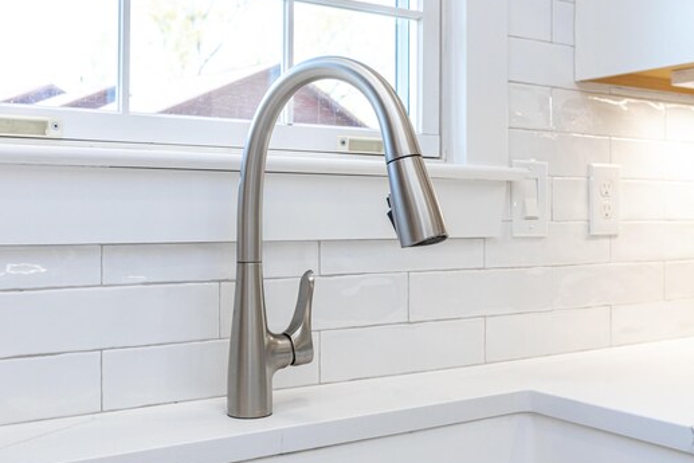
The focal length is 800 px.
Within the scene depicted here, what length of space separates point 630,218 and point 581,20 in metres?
0.38

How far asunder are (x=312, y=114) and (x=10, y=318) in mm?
531

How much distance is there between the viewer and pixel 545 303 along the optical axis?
141cm

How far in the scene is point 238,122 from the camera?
1159 millimetres

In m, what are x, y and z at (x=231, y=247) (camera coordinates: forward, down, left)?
(1.10, 0.02, 0.16)

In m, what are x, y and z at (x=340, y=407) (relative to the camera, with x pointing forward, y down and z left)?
(1.05, 0.23, 0.01)

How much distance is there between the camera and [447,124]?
1.33 m

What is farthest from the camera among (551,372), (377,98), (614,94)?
(614,94)

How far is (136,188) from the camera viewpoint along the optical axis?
1011 millimetres

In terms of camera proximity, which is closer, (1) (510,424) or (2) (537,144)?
(1) (510,424)

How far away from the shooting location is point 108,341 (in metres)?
1.02

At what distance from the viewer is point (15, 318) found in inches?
37.9

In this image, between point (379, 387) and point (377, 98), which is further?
point (379, 387)

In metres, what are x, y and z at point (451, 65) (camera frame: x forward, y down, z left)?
(1.33, -0.28, -0.17)

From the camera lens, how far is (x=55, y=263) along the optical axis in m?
0.99

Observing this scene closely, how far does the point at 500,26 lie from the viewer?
1.34 m

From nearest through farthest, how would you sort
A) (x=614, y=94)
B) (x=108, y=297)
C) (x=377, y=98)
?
(x=377, y=98) < (x=108, y=297) < (x=614, y=94)

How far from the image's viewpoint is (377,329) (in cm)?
123

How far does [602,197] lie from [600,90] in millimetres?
202

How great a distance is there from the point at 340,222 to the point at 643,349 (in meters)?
0.68

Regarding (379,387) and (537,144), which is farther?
(537,144)

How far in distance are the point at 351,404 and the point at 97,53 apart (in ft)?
1.91

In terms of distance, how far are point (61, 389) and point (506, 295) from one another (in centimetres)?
73
